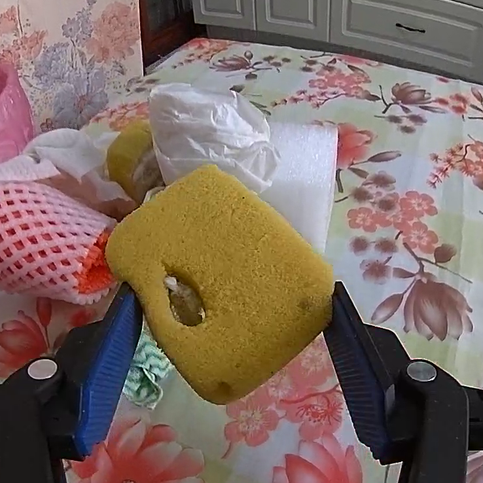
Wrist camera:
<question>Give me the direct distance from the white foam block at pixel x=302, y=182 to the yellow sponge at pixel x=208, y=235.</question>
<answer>13 cm</answer>
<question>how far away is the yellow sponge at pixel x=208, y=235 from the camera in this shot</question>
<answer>12 cm</answer>
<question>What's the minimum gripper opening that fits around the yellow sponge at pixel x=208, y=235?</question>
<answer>5 cm</answer>
